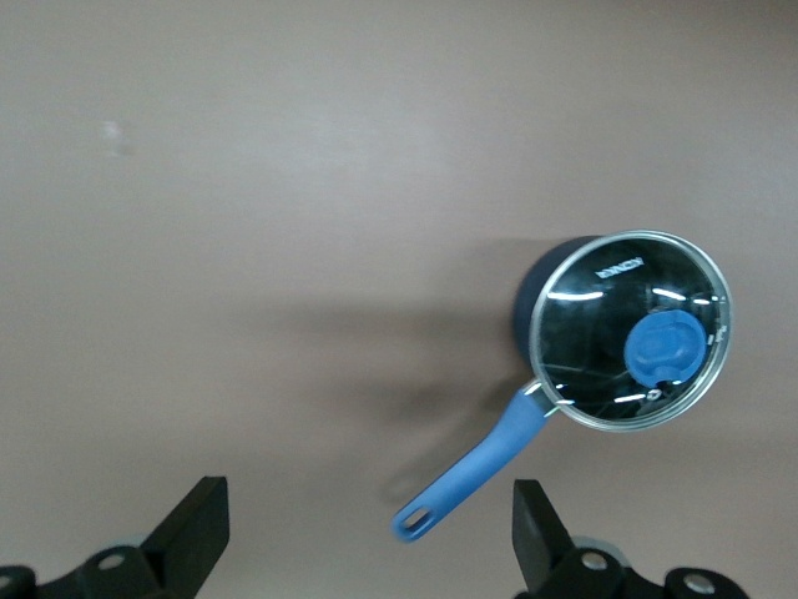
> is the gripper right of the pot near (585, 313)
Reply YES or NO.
NO
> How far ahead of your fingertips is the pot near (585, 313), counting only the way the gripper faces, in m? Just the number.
0.222
